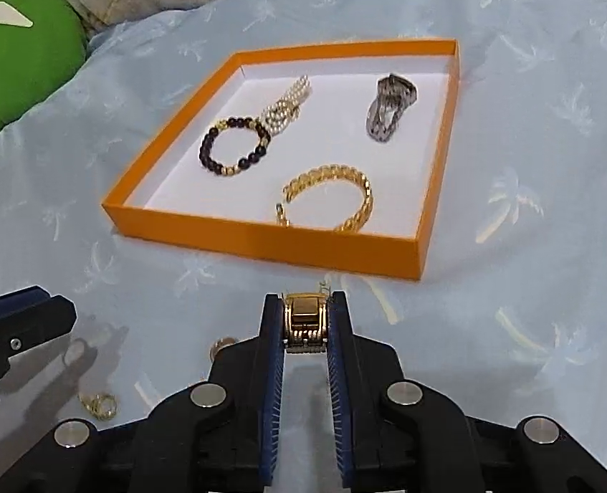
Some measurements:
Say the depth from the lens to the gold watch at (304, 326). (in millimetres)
~119 mm

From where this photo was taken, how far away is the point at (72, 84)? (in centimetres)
~52.4 cm

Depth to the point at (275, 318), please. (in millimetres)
~113 mm

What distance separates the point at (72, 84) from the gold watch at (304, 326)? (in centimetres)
~56.9 cm

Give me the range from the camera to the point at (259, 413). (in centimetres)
~7.8 cm

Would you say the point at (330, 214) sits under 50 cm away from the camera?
yes

